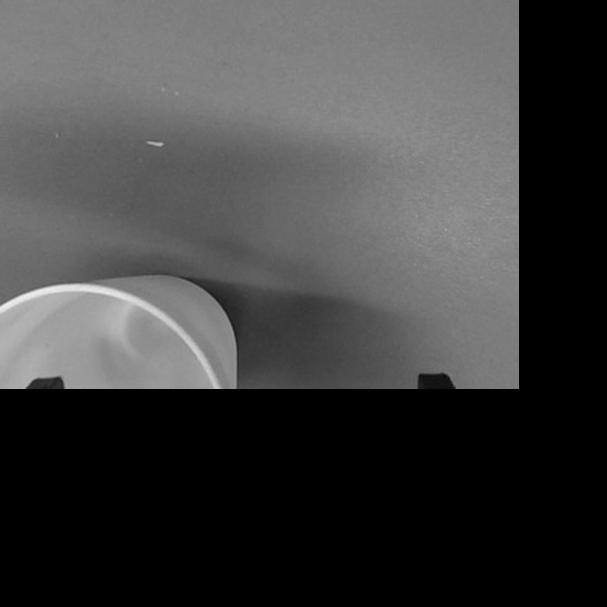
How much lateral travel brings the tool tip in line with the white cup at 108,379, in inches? 2.1 in to the left
